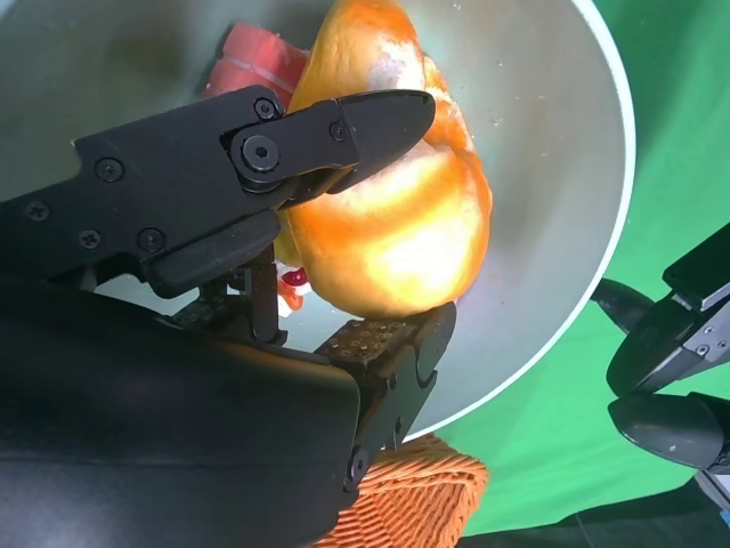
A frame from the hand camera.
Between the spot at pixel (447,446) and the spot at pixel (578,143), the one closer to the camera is the spot at pixel (578,143).
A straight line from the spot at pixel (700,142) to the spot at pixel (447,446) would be 23.2 centimetres long.
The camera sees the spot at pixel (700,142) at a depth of 25.5 centimetres.
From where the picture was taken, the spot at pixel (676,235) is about 29.5 centimetres away.
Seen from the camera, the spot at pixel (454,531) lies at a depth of 30.3 centimetres.
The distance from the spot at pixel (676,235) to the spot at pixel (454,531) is 25.1 centimetres.
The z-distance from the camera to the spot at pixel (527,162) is 18.8 centimetres.
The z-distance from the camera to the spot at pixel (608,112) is 13.7 centimetres.
